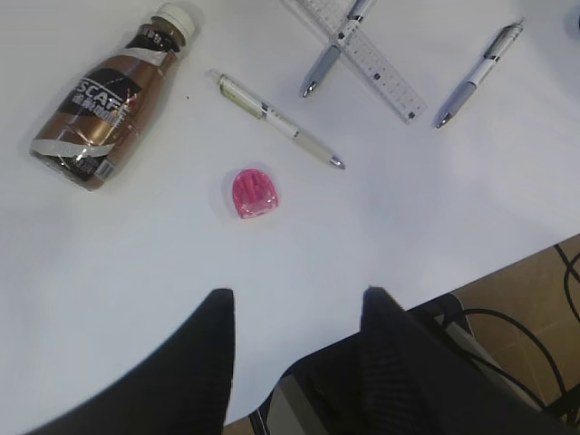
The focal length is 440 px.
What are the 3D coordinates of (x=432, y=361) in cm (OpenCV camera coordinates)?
(2.6, 2.9, 8.2)

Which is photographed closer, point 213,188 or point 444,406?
point 444,406

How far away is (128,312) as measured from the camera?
1.225 feet

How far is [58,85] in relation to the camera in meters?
0.384

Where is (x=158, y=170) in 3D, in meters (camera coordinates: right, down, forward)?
(-0.115, -0.028, 0.389)

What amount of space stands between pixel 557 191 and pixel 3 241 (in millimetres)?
504

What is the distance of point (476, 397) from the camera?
70mm

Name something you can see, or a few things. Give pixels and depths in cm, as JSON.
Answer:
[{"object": "desk", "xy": [137, 246], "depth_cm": 38.0}, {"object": "pen", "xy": [276, 120], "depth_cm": 40.0}]

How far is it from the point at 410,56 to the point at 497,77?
92 mm

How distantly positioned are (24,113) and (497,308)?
1.292 metres

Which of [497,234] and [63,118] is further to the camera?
[497,234]

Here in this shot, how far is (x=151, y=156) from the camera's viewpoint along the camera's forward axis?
0.389 m

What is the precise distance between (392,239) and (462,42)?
209 mm

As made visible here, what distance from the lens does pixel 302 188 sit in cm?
40.6

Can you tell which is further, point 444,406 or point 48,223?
point 48,223

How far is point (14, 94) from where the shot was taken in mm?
378

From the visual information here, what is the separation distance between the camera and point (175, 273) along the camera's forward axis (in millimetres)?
382

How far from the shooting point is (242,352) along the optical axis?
1.259ft
